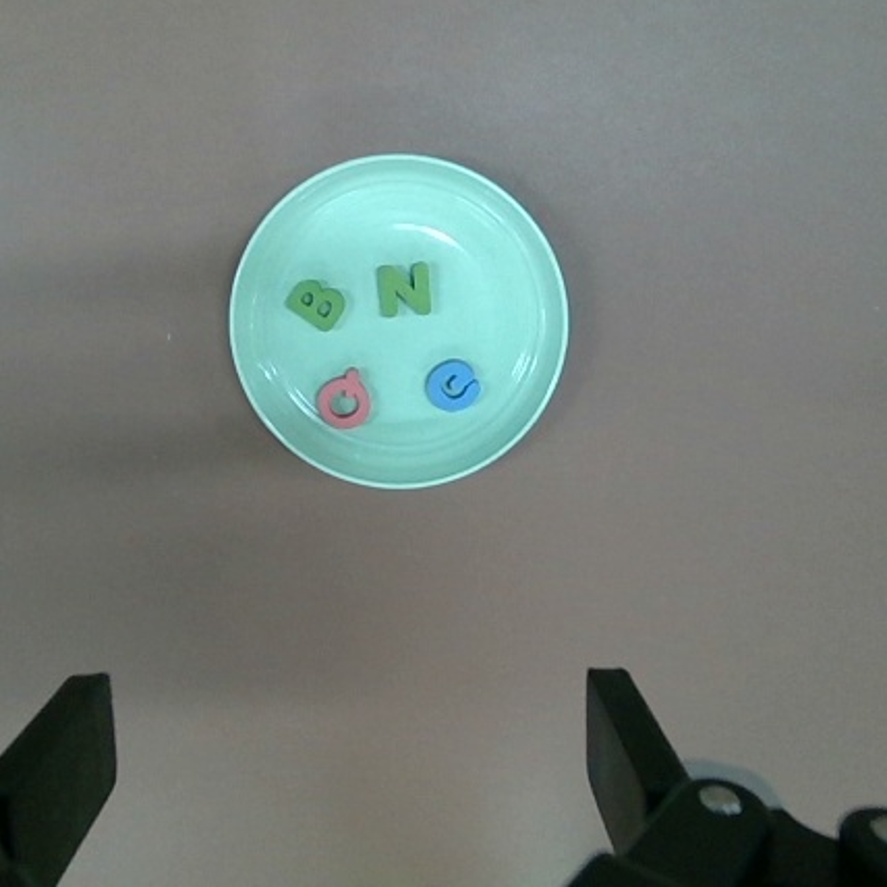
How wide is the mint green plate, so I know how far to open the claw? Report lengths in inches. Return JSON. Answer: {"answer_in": 7.8}
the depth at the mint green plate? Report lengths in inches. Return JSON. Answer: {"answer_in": 18.7}
